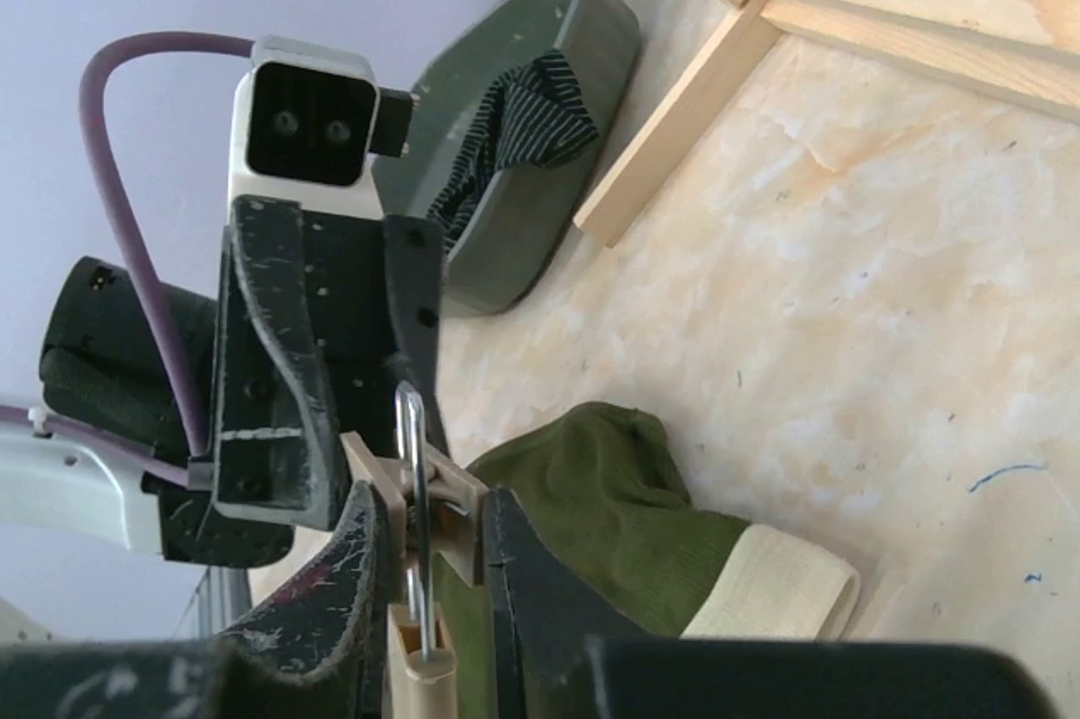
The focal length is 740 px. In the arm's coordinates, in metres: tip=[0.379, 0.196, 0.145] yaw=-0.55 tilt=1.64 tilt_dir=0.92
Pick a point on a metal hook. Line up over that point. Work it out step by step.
Metal hook: at (421, 486)
Going straight down, the gripper lands at: (454, 500)
Gap right in the picture ≈ 0.003 m
Gap up in the picture ≈ -0.003 m
Picture right, in the arm's axes = (cos(yaw), sin(yaw)) = (cos(-0.55), sin(-0.55)) = (0.853, -0.523)
Picture up, in the arm's axes = (-sin(yaw), cos(yaw)) = (0.523, 0.853)
Move = gap right * picture right + gap up * picture up = 0.003 * (0.853, -0.523) + (-0.003) * (0.523, 0.853) = (0.001, -0.004) m
Goal = tip + move = (0.379, 0.196) + (0.001, -0.004) = (0.380, 0.192) m
Distance to move = sqrt(0.001^2 + (-0.004)^2) = 0.004 m
Lined up before the move (within 0.02 m)? 0.004 < 0.02, so yes
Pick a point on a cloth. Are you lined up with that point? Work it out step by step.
Cloth: at (530, 128)
Going straight down, the gripper lands at: (454, 500)
Gap right in the picture ≈ -0.014 m, ignoring height (the point only appears right of the landing spot because of the viewpoint)
Gap up in the picture ≈ 0.295 m
Picture right, in the arm's axes = (cos(yaw), sin(yaw)) = (cos(-0.55), sin(-0.55)) = (0.853, -0.523)
Picture up, in the arm's axes = (-sin(yaw), cos(yaw)) = (0.523, 0.853)
Move = gap right * picture right + gap up * picture up = -0.014 * (0.853, -0.523) + 0.295 * (0.523, 0.853) = (0.142, 0.259) m
Goal = tip + move = (0.379, 0.196) + (0.142, 0.259) = (0.521, 0.455) m
Distance to move = sqrt(0.142^2 + 0.259^2) = 0.295 m
Lined up (within 0.02 m)? 0.295 >= 0.02, so no
